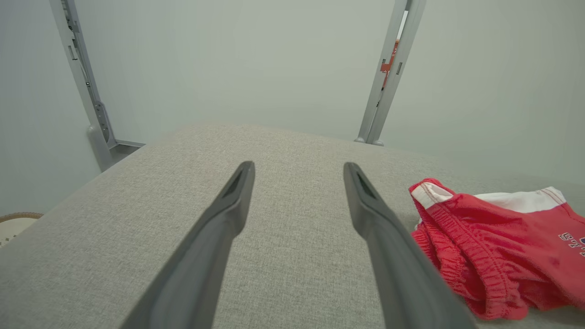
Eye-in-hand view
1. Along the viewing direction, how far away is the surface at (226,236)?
7.4cm
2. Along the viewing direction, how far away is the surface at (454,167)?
39.9cm
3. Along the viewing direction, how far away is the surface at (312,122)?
76.8cm
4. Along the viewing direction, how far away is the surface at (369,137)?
77.3cm
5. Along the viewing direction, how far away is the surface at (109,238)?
21.5cm
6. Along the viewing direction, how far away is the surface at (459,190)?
32.9cm
